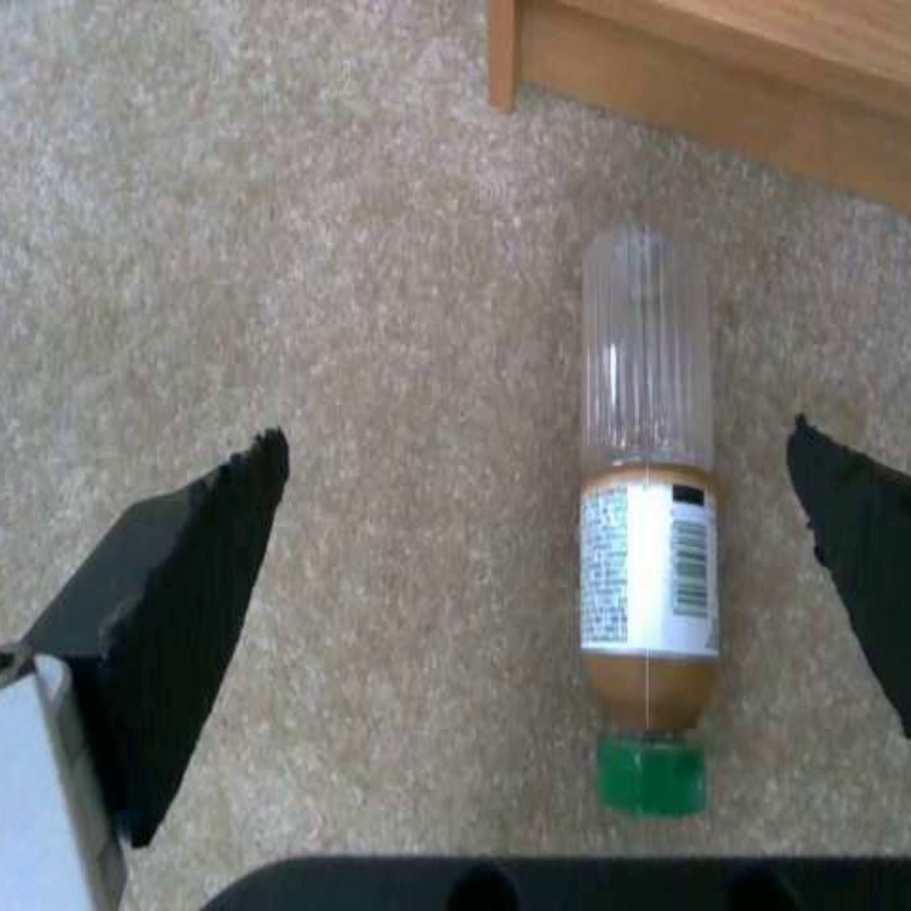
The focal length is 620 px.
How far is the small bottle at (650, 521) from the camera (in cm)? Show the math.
Actual size ≈ 4.9 cm
Edge pixels: (581, 521), (715, 521)
Size in pixels = 715 - 581 = 134 px
Distance from the camera = focal length · actual size / size in pixels = 620 · 4.9 / 134 = 22.7 cm
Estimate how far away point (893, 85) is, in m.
0.234
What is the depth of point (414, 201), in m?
0.306
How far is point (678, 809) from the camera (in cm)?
21.5
